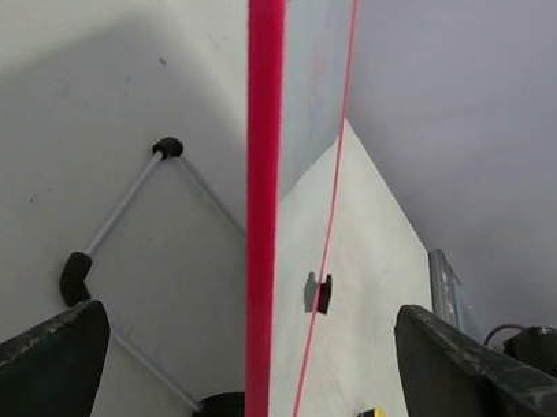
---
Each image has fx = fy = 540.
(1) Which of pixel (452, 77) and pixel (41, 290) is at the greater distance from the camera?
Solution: Pixel (452, 77)
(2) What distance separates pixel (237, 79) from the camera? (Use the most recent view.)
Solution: 0.516 meters
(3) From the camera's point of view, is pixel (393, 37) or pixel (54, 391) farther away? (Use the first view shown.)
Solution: Pixel (393, 37)
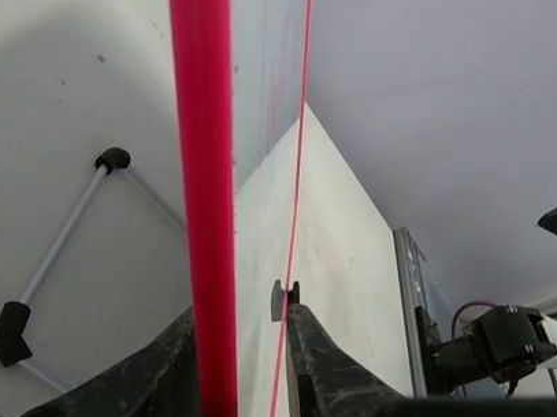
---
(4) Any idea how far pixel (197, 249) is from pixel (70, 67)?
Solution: 0.293 meters
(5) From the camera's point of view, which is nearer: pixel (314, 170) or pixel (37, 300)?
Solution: Pixel (37, 300)
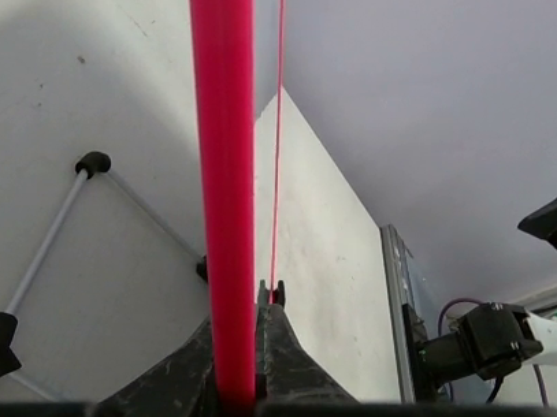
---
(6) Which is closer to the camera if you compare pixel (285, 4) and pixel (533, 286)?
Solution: Pixel (285, 4)
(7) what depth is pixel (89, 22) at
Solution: 0.393 meters
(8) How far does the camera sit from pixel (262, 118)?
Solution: 0.633 meters
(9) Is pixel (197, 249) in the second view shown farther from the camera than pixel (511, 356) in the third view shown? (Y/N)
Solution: N
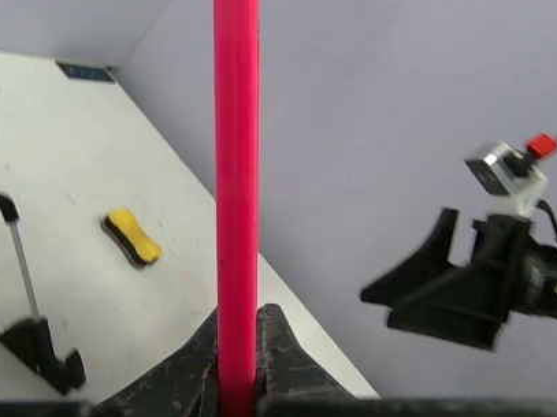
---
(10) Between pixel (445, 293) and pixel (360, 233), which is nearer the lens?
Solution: Pixel (445, 293)
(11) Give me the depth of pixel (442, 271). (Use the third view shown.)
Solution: 1.004 meters
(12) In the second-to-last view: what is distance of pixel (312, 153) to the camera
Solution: 0.746 meters
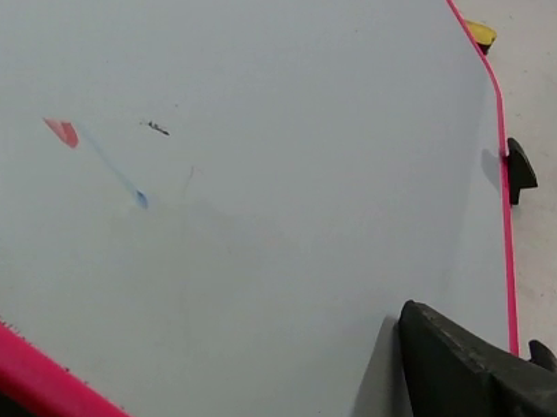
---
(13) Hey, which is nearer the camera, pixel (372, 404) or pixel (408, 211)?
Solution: Pixel (372, 404)
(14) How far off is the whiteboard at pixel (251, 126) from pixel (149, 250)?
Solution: 0.052 meters
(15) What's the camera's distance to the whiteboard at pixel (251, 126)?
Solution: 0.135 meters
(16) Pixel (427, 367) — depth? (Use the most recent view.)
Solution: 0.121 meters
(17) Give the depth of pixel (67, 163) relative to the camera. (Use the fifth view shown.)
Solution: 0.090 meters
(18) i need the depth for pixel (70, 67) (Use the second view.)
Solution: 0.331 meters
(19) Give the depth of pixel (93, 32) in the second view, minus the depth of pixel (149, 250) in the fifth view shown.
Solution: 0.279 meters
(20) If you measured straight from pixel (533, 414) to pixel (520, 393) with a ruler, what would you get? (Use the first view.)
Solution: 0.011 meters
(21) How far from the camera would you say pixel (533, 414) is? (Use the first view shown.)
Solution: 0.071 meters
